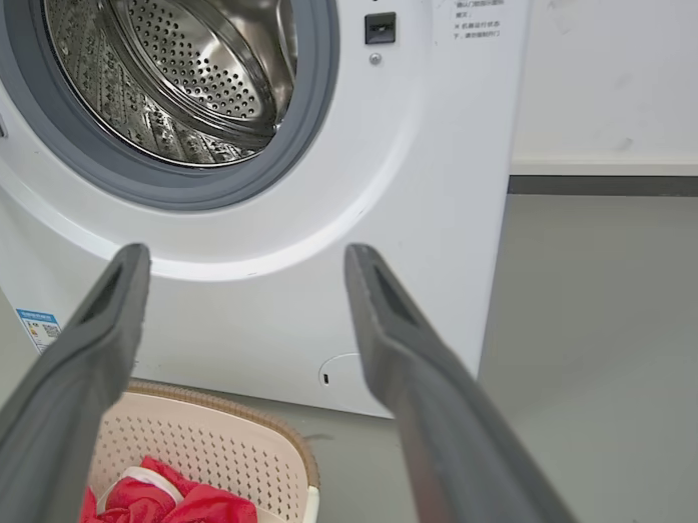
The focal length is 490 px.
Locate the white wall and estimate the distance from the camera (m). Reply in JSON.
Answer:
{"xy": [692, 15], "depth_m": 0.874}

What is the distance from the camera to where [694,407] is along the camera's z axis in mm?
696

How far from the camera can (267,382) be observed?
0.633 m

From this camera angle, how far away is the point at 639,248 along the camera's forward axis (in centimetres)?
94.8

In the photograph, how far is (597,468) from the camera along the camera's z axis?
63.4 cm

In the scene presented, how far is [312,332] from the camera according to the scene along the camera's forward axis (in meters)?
0.562

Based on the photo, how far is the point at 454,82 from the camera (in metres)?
0.376

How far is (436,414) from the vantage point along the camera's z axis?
0.078 metres

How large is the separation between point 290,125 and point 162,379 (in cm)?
43.1

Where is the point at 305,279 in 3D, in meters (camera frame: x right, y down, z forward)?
(-0.046, 0.018, 0.513)

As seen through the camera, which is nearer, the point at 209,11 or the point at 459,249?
the point at 459,249

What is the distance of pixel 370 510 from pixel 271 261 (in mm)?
305

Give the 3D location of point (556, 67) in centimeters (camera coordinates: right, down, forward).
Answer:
(35.6, -34.3, 94.0)

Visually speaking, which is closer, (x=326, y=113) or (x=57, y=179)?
(x=326, y=113)

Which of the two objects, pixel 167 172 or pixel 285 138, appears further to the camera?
pixel 167 172

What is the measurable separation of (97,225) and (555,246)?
77.6 centimetres

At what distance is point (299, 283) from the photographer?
518 millimetres

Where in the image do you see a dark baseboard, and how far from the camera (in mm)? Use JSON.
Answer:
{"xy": [683, 186], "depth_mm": 1047}

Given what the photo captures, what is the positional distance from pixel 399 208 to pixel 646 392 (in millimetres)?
471
